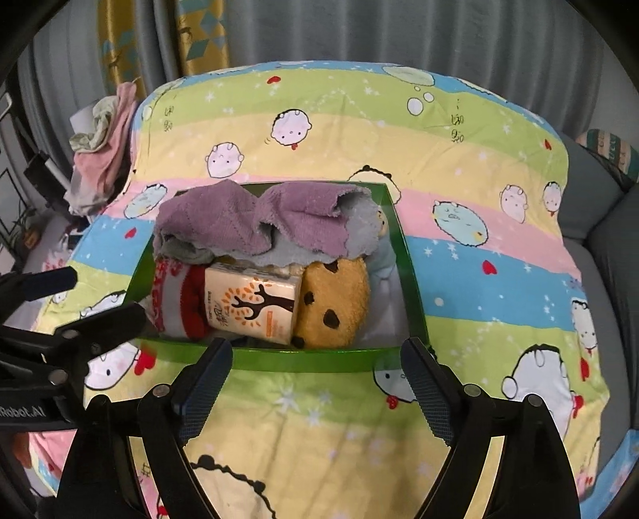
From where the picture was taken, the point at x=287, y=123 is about 0.37 metres away.
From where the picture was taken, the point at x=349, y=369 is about 0.21 metres away.
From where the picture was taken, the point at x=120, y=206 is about 0.38 metres away.
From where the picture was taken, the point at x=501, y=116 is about 0.29 metres away.
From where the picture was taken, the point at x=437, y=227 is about 0.33 metres away.
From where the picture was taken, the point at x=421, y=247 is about 0.30 metres away.
